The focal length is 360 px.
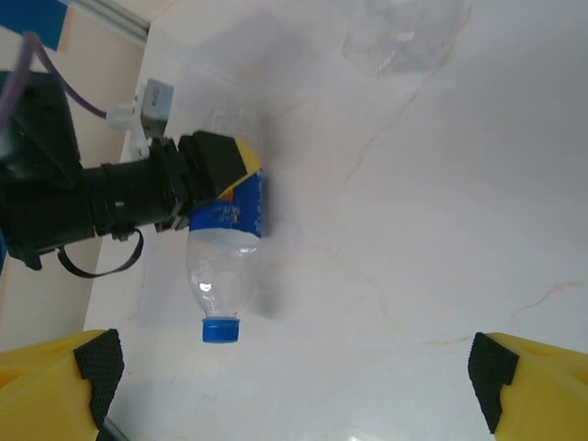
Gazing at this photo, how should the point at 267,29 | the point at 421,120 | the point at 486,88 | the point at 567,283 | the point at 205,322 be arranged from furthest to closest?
the point at 267,29 > the point at 205,322 > the point at 421,120 > the point at 486,88 > the point at 567,283

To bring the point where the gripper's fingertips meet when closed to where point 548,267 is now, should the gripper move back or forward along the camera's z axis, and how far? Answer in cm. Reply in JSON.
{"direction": "forward", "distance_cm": 10.5}

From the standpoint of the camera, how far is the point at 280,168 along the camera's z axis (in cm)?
36.9

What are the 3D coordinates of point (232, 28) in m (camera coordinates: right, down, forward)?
(-0.082, -0.267, 0.497)

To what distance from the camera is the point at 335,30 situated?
35.4cm

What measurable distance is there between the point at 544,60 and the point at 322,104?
178 mm

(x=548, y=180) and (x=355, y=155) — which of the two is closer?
(x=548, y=180)

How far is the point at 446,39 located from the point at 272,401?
0.327 m

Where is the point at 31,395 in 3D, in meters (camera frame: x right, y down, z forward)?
(-0.046, 0.031, 0.064)

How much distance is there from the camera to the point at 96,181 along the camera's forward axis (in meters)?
0.273

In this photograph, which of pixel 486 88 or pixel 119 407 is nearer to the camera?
pixel 486 88

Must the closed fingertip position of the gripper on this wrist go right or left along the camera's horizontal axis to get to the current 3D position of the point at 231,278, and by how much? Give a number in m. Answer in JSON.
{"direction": "left", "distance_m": 0.054}

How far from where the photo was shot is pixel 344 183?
310mm

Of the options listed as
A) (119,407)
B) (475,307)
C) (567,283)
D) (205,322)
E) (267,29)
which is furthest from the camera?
(119,407)

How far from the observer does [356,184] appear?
0.301 meters

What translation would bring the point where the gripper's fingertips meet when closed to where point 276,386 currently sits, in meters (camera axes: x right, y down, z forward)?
(-0.016, 0.112, 0.222)

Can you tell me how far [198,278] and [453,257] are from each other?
20.0cm

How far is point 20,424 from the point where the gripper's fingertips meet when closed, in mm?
58

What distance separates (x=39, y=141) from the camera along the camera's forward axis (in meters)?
0.232

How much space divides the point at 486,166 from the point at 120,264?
549 millimetres

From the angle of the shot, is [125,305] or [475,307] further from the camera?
[125,305]

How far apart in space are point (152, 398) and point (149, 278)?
15.7 centimetres

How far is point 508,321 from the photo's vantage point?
0.680ft

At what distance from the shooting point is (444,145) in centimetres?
25.5

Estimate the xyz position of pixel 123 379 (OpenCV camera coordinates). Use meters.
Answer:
(-0.240, 0.227, 0.509)

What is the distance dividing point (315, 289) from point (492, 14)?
24.3cm

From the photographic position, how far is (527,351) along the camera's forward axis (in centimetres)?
7.8
